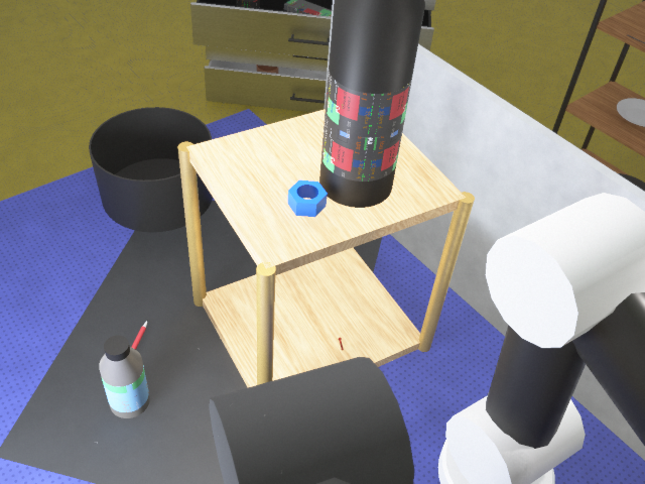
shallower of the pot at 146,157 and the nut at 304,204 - the nut
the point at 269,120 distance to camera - 2.530 m
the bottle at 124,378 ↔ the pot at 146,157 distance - 0.543 m
